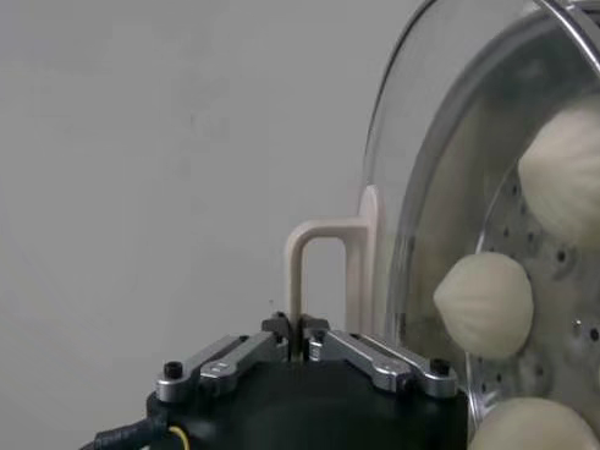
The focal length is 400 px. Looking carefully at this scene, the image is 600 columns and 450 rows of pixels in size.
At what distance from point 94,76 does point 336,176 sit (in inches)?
13.67

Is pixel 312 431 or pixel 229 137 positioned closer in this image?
pixel 312 431

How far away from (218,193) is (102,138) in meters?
0.17

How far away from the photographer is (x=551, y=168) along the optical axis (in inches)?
9.86

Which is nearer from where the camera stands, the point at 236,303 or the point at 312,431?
the point at 312,431

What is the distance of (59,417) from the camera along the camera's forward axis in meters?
0.54

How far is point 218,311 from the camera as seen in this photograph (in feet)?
1.77

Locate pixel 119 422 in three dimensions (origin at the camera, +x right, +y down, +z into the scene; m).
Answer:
(-0.256, 0.278, 0.544)

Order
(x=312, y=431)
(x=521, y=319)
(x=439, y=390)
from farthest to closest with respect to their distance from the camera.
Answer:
(x=521, y=319) → (x=439, y=390) → (x=312, y=431)

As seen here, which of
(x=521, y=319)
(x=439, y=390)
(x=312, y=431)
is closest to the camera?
(x=312, y=431)

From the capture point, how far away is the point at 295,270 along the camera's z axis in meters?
0.23

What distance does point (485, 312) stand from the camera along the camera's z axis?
0.923 feet

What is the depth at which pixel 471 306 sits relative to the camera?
11.40 inches

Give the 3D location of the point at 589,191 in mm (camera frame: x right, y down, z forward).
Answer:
(167, -19, 242)

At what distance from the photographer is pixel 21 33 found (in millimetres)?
505

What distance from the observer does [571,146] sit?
0.25m

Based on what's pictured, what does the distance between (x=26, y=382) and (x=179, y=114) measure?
0.43m

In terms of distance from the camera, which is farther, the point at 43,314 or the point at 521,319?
the point at 43,314

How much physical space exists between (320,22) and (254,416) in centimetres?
51.0

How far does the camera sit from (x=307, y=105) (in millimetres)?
530

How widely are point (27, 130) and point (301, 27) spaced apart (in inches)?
15.34

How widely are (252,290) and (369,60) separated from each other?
34.0 cm

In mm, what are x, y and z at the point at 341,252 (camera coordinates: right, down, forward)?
(55, 37, 545)
